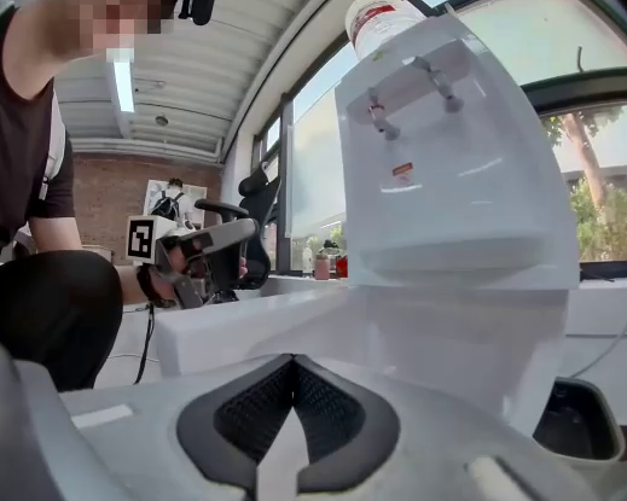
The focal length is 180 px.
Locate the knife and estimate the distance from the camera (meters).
I can't answer that: there isn't a knife in the photo.
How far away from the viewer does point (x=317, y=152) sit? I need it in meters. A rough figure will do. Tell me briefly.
Estimated at 1.5 m.
